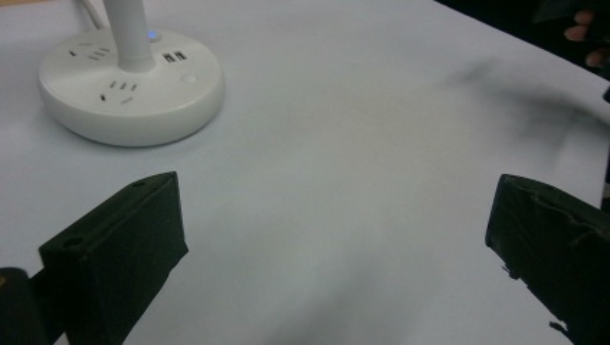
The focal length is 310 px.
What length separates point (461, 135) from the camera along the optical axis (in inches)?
11.54

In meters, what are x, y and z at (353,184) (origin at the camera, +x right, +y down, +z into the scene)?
(0.035, 0.009, 0.226)

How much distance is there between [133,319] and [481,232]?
22.3 cm

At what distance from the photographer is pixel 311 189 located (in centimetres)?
21.6

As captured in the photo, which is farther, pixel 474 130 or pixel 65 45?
pixel 474 130

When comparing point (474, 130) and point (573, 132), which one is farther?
point (573, 132)

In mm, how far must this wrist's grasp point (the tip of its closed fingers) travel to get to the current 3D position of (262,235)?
85

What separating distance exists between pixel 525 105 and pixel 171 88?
1.235 feet

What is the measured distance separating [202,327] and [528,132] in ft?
1.143

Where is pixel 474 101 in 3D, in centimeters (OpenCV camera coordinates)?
(18.6, -7.9, 34.2)

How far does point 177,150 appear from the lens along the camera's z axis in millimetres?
215

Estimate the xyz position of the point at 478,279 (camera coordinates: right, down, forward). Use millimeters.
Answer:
(108, 67, 194)

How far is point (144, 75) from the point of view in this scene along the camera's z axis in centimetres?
21.5

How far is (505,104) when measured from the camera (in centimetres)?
35.3

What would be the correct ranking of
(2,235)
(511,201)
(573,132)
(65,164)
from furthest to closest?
(573,132), (65,164), (2,235), (511,201)

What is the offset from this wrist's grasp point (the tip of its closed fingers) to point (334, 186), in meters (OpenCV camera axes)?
(0.011, 0.002, 0.108)

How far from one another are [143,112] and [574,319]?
0.214 meters

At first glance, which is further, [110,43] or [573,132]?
[573,132]

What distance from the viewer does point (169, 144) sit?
0.217m

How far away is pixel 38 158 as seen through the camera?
0.188 m

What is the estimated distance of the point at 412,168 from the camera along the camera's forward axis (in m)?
0.250

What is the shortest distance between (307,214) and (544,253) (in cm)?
14.1

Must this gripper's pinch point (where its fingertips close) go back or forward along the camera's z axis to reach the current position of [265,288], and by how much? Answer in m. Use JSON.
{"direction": "forward", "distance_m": 0.051}

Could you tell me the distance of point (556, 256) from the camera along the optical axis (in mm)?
68

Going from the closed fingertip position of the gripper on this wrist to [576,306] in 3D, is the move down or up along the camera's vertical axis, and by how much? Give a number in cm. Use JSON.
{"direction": "down", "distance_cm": 2.0}

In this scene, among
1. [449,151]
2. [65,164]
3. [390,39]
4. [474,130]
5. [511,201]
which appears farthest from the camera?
[390,39]

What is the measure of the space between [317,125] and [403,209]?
9.7cm
